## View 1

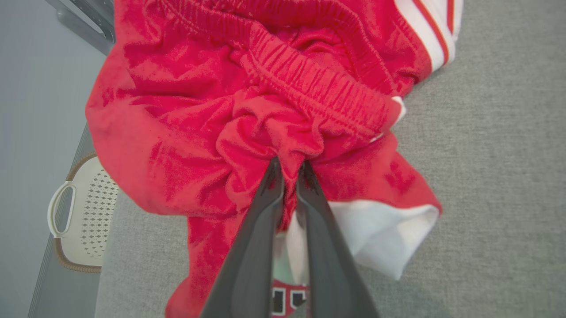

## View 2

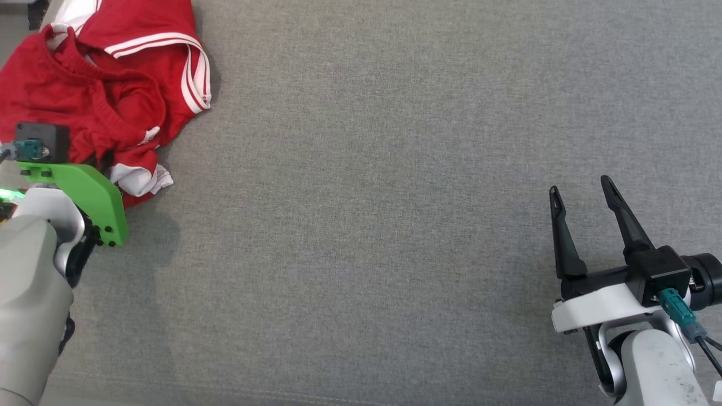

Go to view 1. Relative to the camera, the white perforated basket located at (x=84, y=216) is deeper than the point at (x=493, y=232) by 0.35 m.
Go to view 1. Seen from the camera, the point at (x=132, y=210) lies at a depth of 0.16 m.
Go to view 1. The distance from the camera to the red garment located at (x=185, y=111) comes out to 0.13 m.
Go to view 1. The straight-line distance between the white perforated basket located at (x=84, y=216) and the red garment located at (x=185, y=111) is 0.52 m.
